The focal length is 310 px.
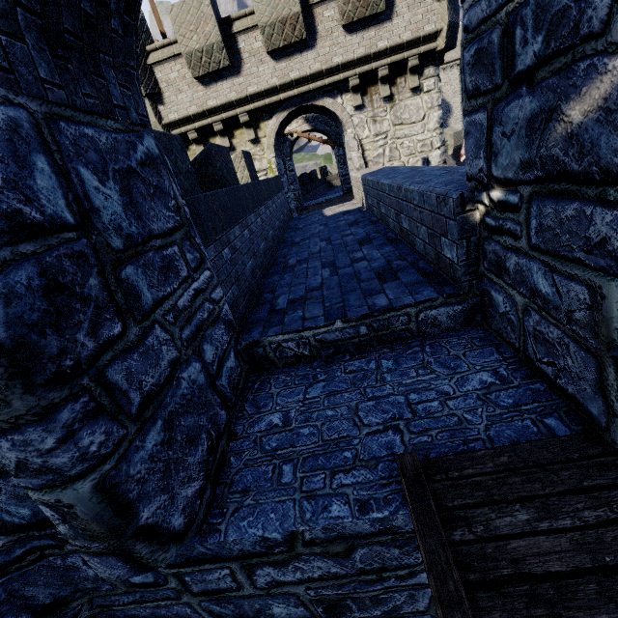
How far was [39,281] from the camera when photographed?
1451mm

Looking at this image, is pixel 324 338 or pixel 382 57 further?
pixel 382 57

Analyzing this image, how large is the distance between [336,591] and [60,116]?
12.3 feet

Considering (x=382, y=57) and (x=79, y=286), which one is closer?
(x=79, y=286)

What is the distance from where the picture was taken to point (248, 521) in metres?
2.21

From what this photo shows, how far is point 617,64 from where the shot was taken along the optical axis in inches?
54.2

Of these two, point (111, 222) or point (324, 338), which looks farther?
point (324, 338)

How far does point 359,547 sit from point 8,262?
2.61 metres

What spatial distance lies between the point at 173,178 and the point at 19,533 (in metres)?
3.07

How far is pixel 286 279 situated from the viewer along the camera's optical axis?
545 centimetres

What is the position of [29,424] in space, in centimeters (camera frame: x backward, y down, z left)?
(-138, 51, 124)

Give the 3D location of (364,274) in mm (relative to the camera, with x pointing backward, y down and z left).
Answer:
(-4625, -513, -831)

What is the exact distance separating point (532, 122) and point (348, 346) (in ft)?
8.37

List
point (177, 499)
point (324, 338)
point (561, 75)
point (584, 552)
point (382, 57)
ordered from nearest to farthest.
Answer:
point (584, 552)
point (561, 75)
point (177, 499)
point (324, 338)
point (382, 57)

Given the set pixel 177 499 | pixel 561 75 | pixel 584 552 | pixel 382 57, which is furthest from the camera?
pixel 382 57

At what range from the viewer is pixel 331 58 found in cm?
1016

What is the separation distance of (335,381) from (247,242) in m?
3.03

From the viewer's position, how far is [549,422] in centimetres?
226

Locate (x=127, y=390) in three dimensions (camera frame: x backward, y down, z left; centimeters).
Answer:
(-183, 48, 107)

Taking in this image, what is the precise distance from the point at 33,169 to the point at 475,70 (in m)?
3.10

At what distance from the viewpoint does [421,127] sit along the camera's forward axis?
1134 cm

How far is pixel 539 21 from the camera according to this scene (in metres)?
1.74

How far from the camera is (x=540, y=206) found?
6.86 feet
